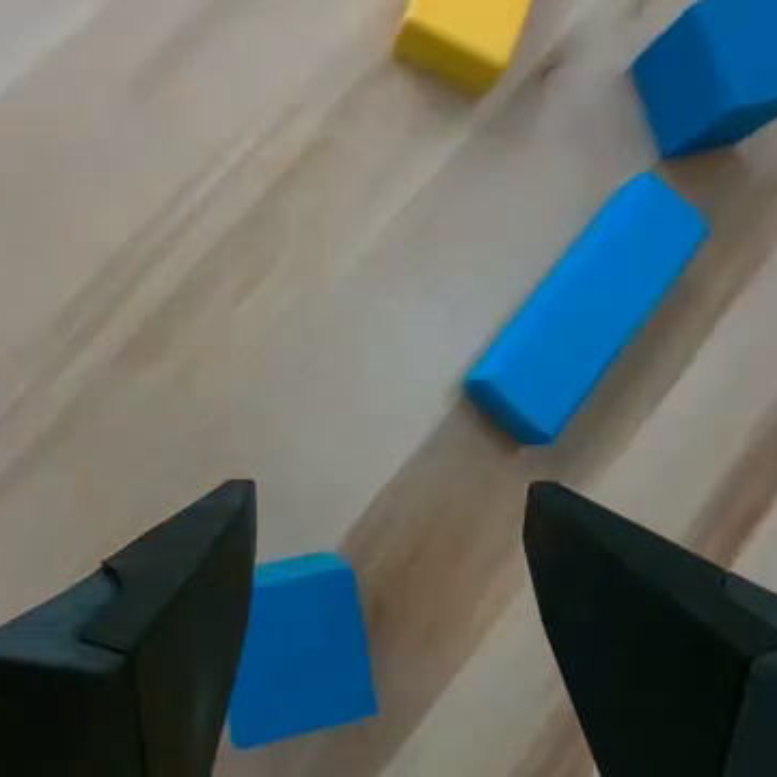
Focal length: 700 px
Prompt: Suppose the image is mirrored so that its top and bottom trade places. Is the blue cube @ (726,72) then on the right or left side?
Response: right

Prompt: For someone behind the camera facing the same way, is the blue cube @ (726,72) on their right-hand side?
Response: yes

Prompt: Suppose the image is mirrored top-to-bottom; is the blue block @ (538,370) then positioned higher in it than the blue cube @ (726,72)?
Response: yes

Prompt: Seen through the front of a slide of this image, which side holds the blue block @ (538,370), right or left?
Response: right

